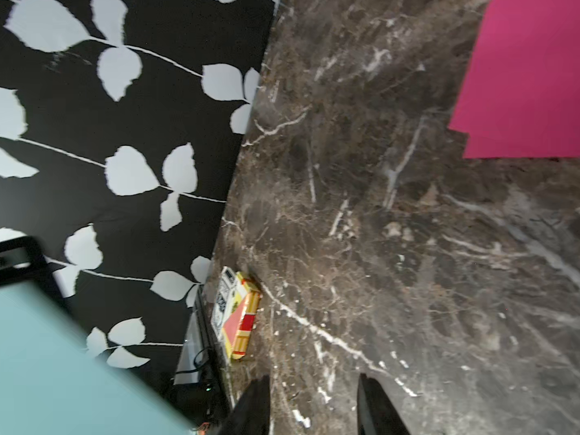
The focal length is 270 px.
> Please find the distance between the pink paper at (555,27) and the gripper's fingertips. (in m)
0.204 m
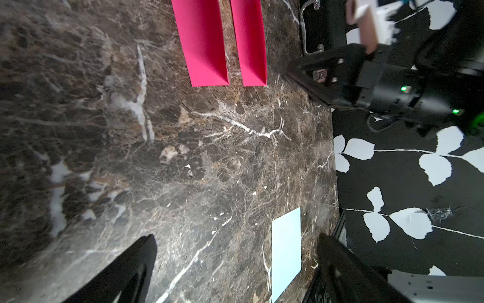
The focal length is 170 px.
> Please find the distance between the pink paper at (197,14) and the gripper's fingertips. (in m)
0.197 m
